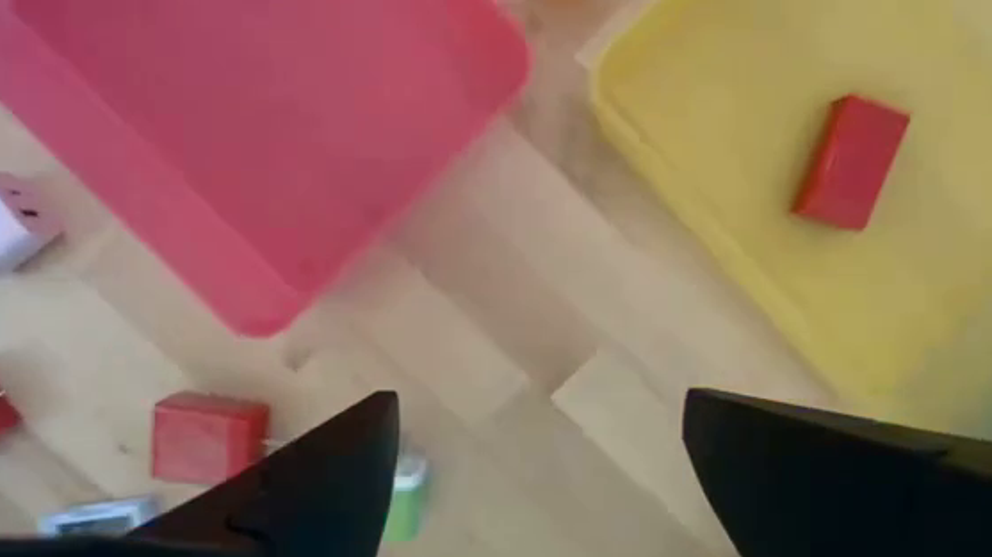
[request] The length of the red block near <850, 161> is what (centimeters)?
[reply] ~6.3 centimetres
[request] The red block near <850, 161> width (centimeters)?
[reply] ~3.7 centimetres
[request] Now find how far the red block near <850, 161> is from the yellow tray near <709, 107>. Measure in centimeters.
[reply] ~7.5 centimetres
